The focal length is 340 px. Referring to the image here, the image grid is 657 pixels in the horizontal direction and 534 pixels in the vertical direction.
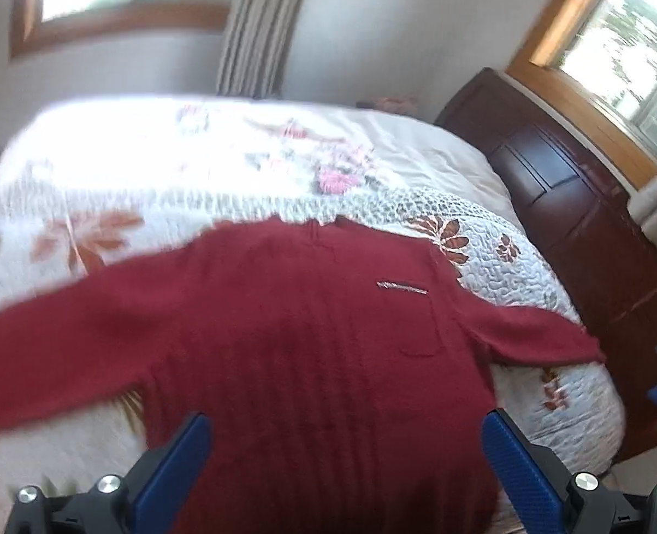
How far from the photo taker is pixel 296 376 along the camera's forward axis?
1.087 ft

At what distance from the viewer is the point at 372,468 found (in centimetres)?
30.1

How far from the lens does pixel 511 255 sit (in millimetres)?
667

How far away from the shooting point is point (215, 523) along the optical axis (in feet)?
0.797

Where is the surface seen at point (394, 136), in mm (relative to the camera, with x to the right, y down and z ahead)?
(248, -518, 1233)

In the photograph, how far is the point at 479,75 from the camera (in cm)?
143.7

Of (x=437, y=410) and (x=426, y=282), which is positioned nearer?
(x=437, y=410)

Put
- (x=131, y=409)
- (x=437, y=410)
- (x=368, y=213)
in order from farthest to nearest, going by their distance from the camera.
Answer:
(x=368, y=213) > (x=437, y=410) > (x=131, y=409)

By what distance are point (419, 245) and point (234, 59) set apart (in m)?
1.597

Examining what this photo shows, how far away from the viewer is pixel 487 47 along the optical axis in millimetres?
1425

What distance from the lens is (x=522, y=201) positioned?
3.875ft

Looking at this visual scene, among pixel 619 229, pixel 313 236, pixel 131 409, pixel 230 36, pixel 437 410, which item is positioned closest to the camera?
pixel 131 409

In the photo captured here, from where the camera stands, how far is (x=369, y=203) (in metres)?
0.697

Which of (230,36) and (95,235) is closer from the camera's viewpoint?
(95,235)

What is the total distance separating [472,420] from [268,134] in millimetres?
1058

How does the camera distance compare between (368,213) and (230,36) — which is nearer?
(368,213)

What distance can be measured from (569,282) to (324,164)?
0.936 meters

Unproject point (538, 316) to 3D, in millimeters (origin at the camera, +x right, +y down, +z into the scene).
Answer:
(421, 87, 575)

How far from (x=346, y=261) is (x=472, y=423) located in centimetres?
27.8

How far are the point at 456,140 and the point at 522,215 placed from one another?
40.2 centimetres

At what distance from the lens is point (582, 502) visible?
1.97 inches

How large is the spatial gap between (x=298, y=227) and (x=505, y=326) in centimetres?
39.4

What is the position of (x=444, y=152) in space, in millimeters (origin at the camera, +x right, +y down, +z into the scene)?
(434, -449, 1185)
